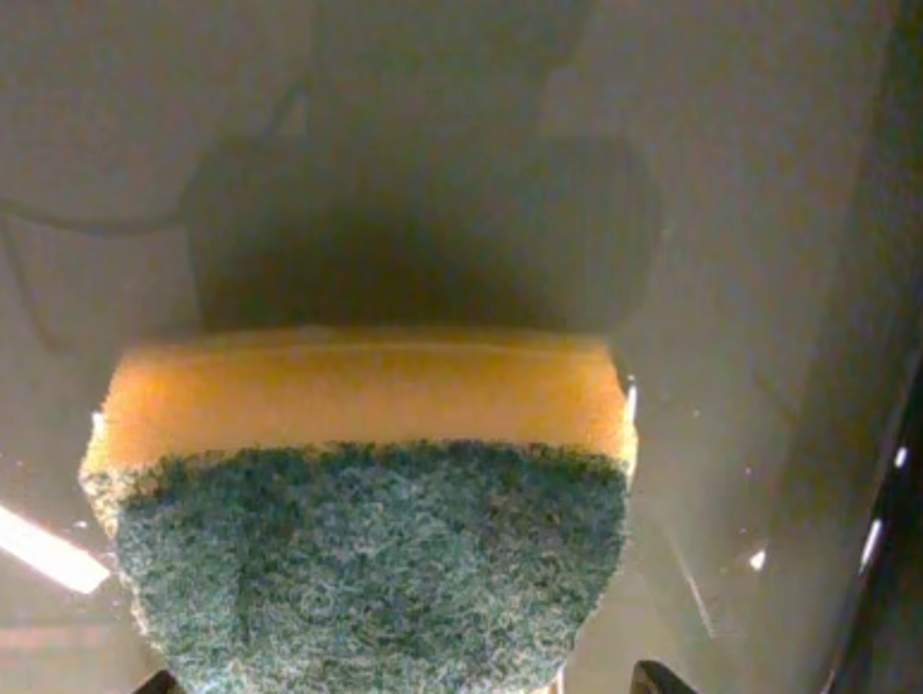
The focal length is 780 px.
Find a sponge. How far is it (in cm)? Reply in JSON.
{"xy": [357, 482], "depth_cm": 7.5}
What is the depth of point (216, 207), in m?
0.082
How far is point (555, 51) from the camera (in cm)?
7.4
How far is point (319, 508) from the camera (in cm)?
7.6
